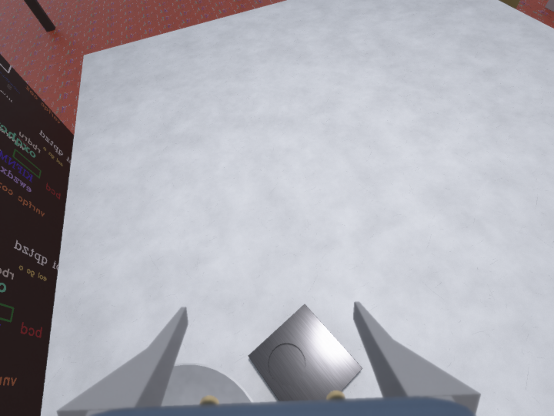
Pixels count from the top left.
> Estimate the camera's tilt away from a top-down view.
Roughly 34°.
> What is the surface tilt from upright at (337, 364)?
Roughly 90°.
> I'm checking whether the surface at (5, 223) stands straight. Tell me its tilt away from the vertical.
Roughly 0°.
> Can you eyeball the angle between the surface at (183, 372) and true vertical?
Roughly 34°.
